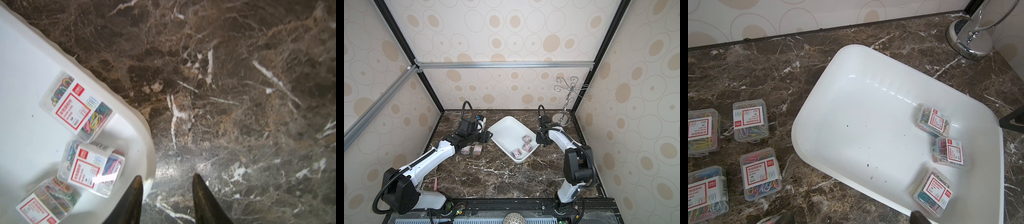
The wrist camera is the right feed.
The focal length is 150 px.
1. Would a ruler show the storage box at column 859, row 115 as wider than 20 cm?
yep
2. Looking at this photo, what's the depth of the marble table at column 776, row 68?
34.4 cm
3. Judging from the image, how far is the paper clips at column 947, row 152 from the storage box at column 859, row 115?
19.2 cm
